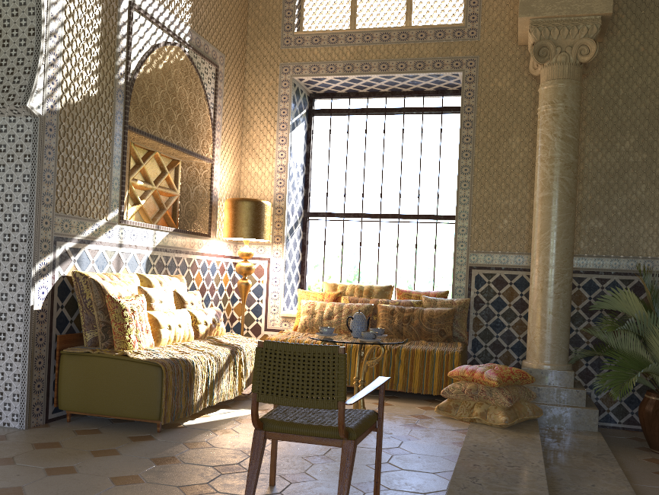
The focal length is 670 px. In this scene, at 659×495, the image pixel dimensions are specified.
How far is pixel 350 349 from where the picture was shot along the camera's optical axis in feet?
31.3

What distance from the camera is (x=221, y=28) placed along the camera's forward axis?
10.7 meters

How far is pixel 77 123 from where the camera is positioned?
735cm

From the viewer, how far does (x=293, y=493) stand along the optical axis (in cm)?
503

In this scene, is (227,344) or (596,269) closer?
(227,344)

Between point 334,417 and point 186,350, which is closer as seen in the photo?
point 334,417

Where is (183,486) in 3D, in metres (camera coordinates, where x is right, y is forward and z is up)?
(-1.12, 5.09, -1.83)

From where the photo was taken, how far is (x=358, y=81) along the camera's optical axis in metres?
11.5

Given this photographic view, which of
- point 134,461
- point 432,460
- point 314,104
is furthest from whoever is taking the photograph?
point 314,104

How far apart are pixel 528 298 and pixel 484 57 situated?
12.4ft

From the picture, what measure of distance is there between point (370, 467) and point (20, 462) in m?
2.93

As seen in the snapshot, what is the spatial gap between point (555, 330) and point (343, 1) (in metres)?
6.47

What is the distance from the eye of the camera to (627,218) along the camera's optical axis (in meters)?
9.88

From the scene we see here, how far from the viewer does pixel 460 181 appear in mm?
10574

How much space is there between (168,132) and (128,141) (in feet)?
2.56

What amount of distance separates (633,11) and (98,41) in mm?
7520

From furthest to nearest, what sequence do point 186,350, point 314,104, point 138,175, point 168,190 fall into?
point 314,104 > point 168,190 > point 138,175 > point 186,350

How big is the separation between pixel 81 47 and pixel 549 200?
6.22 metres

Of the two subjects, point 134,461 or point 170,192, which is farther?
point 170,192

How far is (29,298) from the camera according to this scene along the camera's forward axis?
666 centimetres

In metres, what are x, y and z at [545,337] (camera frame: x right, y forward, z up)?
(2.99, 9.21, -1.25)

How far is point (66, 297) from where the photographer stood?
724cm

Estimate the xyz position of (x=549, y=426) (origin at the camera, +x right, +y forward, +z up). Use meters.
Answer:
(2.92, 8.79, -2.37)
